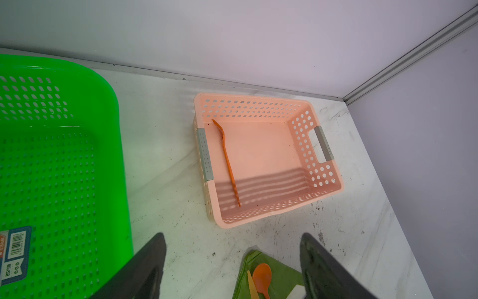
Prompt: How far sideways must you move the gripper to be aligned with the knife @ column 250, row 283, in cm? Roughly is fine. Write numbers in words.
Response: Right: three centimetres.

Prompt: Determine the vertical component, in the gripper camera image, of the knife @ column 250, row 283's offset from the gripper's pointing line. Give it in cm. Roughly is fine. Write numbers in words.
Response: Down: twenty-three centimetres.

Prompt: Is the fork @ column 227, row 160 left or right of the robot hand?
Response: Left.

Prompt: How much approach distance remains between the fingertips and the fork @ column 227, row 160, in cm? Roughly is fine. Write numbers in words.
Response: Twenty-four centimetres.

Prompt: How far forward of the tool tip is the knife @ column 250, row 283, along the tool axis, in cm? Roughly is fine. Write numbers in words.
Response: Ten centimetres.

